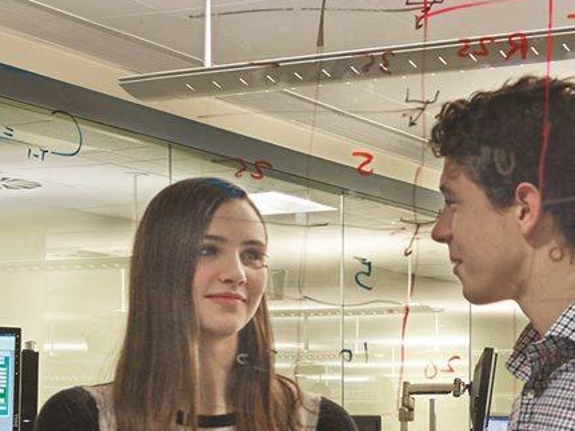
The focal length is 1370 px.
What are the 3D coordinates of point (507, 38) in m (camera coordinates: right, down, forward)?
(0.24, -0.19, 1.51)

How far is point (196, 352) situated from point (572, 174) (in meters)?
0.52

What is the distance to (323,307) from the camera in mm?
1640

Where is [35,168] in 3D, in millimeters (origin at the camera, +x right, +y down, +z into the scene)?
(-391, -71, 2180)

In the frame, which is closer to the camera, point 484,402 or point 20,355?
point 484,402

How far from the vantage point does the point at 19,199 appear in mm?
2311

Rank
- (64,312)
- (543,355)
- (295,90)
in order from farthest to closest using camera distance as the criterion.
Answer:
(64,312)
(295,90)
(543,355)

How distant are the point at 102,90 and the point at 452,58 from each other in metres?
0.65

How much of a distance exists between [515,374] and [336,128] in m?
0.39

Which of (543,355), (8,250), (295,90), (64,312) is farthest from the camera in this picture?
(8,250)

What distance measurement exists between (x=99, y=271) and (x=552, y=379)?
0.78m

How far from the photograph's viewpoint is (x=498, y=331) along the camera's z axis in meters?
1.47

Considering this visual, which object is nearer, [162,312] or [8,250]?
[162,312]

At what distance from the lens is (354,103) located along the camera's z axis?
1.61m

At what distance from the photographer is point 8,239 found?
99.7 inches

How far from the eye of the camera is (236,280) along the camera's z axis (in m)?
1.68

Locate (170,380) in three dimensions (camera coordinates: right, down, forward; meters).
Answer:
(-0.14, 0.20, 1.68)

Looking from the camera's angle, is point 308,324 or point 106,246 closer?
point 308,324

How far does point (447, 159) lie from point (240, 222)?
1.07ft

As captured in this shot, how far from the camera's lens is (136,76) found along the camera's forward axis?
2003mm

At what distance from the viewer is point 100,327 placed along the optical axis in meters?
1.79

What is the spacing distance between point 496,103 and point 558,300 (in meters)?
0.23

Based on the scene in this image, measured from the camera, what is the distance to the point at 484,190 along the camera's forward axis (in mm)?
1444
